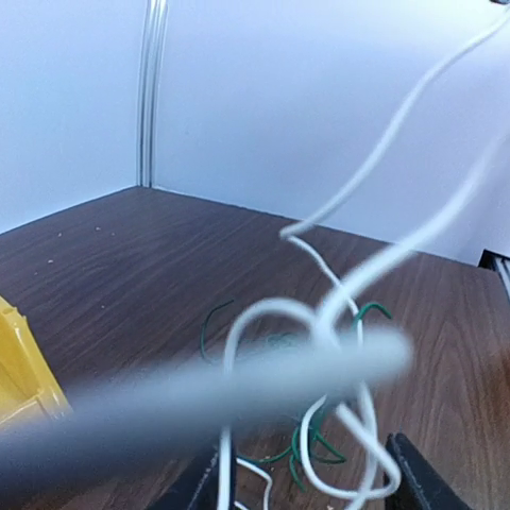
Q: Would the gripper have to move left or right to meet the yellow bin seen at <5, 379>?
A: Left.
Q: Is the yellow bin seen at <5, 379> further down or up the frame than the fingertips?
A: Up.
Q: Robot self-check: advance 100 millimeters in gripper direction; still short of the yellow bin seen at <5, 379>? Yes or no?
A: No.
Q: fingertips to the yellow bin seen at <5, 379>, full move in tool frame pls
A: Left: 225 millimeters, down: 70 millimeters, forward: 74 millimeters.
